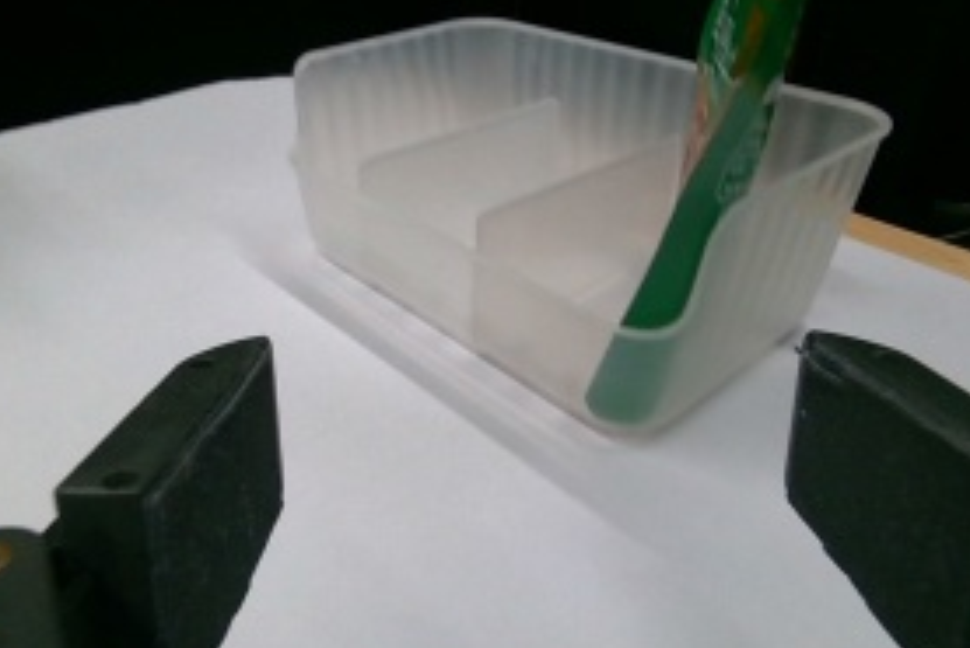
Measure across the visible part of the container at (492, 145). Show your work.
Physical size ≈ 23.2 cm
Edges: (295, 164), (817, 285)
Apparent size = √((817 − 295)² + (285 − 164)²) = 536 px
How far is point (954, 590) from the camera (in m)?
0.07
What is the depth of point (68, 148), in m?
0.51
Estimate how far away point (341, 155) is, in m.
0.39
